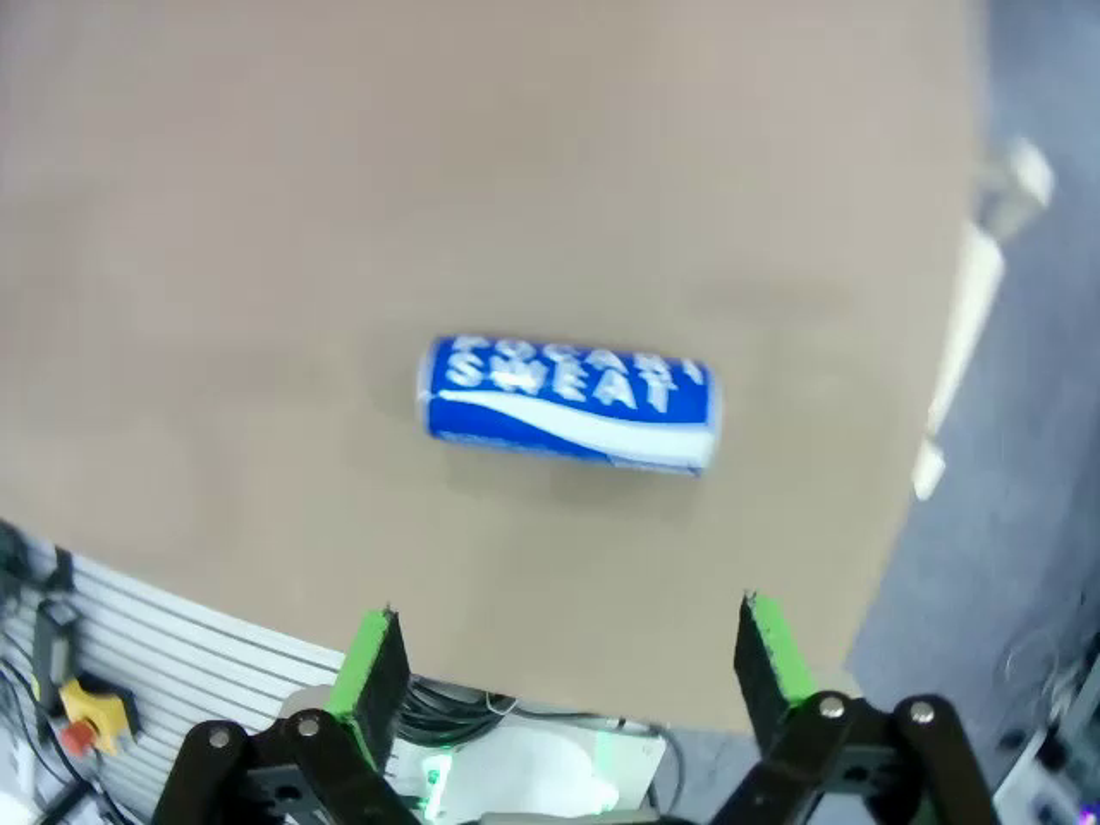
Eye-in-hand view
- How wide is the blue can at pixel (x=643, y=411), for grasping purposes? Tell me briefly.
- 4.9 cm or so.
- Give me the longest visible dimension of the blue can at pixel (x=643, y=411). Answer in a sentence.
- I'd guess 13.1 cm.
